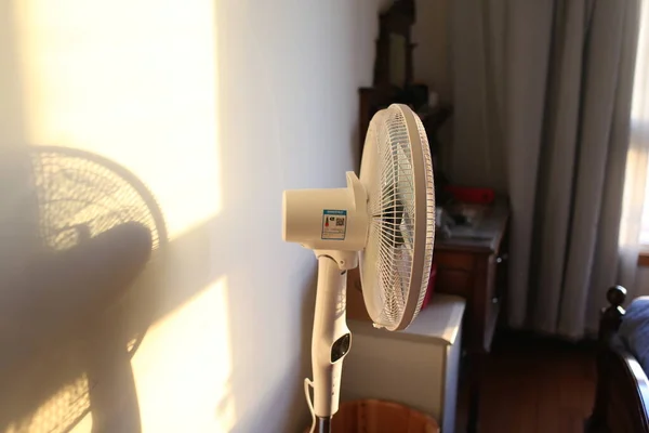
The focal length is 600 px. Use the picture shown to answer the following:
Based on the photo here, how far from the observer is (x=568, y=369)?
2.57m

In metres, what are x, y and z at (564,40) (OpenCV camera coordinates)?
(0.94, -0.69, 2.36)

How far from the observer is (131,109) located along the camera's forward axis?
0.90 metres

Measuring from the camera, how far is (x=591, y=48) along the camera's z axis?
2348 mm

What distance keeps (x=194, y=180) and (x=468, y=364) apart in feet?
4.50

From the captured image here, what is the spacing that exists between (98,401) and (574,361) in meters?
2.28

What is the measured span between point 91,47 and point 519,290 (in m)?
2.17

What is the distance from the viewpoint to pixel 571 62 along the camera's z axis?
234 centimetres

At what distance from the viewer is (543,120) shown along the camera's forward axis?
2.47 m

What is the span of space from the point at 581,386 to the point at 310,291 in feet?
4.58

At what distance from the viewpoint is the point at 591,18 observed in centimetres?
233

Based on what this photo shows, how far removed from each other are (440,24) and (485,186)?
74 cm

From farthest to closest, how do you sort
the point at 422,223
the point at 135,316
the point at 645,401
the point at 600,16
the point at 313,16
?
the point at 600,16 > the point at 313,16 > the point at 645,401 > the point at 135,316 > the point at 422,223

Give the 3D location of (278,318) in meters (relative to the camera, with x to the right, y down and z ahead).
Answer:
(-0.11, 0.25, 1.48)

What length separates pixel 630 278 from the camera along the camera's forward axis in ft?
8.33

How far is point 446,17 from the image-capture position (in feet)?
8.61

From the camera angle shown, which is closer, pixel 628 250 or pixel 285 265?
pixel 285 265

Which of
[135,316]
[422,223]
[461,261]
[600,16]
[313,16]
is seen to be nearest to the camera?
[422,223]

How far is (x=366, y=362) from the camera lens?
5.57 feet

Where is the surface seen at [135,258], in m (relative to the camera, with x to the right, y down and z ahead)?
(-0.29, 0.06, 0.94)

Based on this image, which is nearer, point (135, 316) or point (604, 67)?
point (135, 316)

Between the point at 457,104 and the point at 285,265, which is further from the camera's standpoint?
the point at 457,104

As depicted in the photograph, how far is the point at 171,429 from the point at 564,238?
1.92 metres
